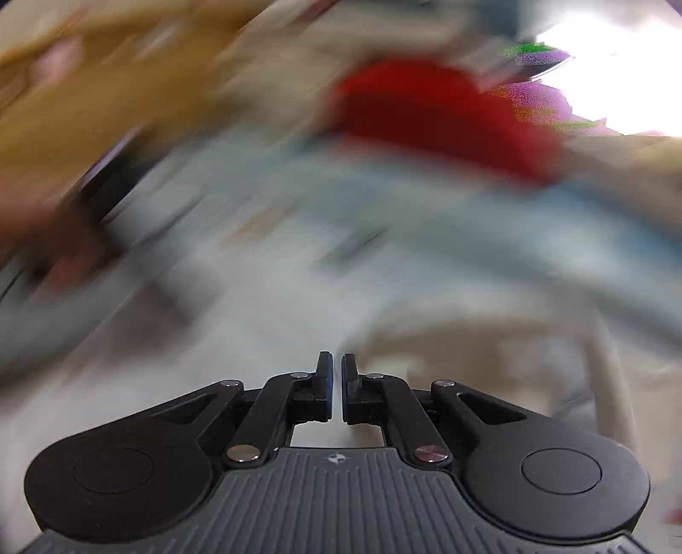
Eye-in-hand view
How far off is pixel (406, 439) from whoever took this picture? (in inches) Reply in plain English. -> Close to 2.4 inches.
Let me know the depth of pixel (456, 107). (in inches) Reply in plain English. -> About 22.7 inches.
What's the depth to pixel (375, 234)? (in inches) Reply in plain English. -> Estimated at 18.2 inches.
Could you estimate how far pixel (525, 486) is from the camera? (in inches) Reply in plain English. -> About 1.6 inches.
Find the depth of pixel (402, 305). (in inches) Reply in plain English. -> The depth is 13.4 inches.
What distance separates pixel (256, 157) from the camera? (in inches) Reply in plain English. -> That's 29.9 inches.
